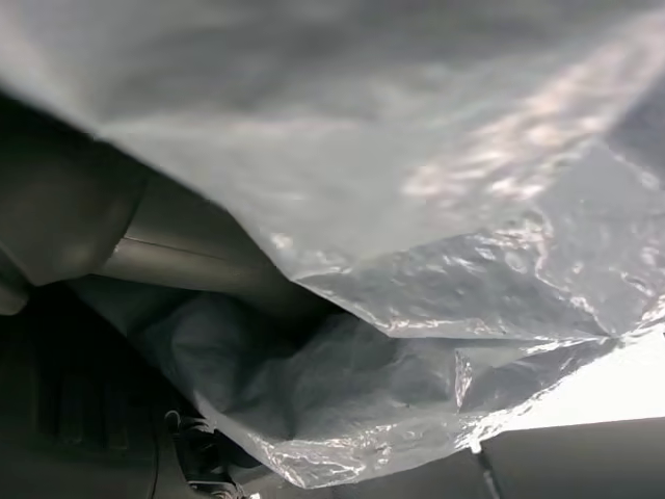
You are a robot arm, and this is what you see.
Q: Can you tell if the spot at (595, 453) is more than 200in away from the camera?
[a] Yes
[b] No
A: b
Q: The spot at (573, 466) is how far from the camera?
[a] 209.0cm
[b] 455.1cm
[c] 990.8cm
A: a
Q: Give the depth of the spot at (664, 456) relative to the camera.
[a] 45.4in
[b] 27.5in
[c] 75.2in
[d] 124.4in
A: c
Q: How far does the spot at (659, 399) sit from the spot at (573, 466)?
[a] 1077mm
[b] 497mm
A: b
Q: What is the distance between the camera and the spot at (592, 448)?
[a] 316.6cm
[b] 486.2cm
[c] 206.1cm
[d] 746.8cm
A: c
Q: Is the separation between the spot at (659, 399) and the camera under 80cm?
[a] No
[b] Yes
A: a
